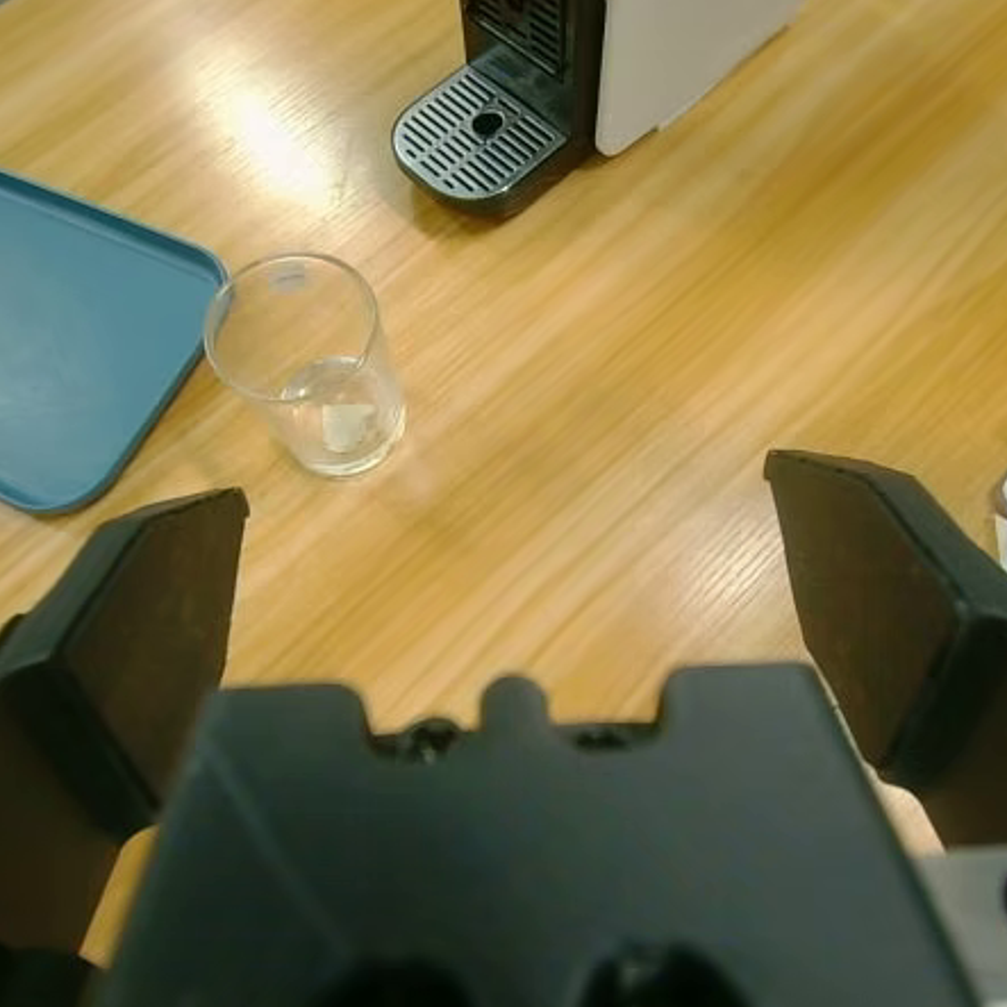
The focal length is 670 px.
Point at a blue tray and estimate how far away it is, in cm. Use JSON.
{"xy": [3, 326], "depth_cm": 37.8}
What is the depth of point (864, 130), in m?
0.398
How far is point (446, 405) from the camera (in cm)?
35.5
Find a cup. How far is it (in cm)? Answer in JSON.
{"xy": [292, 326], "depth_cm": 32.7}
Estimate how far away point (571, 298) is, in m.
0.372
